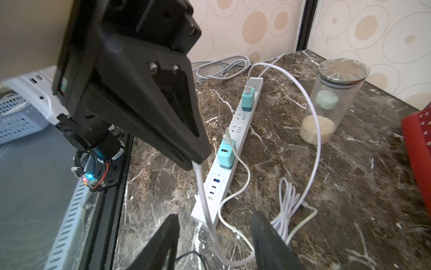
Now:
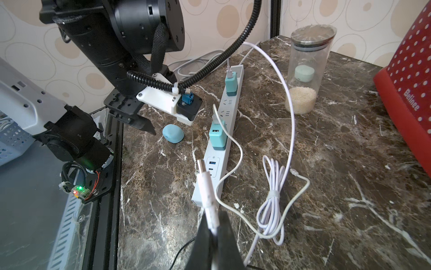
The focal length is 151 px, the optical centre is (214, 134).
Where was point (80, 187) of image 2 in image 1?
[89, 175]
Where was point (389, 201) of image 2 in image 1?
[393, 264]
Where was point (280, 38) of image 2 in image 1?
[307, 53]
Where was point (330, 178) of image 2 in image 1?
[334, 223]
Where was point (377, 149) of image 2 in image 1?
[391, 202]
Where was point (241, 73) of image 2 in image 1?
[259, 87]
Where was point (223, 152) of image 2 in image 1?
[229, 171]
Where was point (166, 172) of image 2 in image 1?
[170, 177]
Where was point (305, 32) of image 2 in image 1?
[335, 66]
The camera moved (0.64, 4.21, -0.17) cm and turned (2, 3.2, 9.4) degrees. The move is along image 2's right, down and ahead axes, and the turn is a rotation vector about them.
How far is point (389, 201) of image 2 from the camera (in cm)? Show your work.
In image 1: (393, 264)
Lens distortion: small, but non-square pixels can throw off triangulation
Depth ≈ 21.7 cm
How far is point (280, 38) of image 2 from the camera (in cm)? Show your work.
In image 1: (307, 53)
Lens distortion: small, but non-square pixels can throw off triangulation
Depth ≈ 63.2 cm
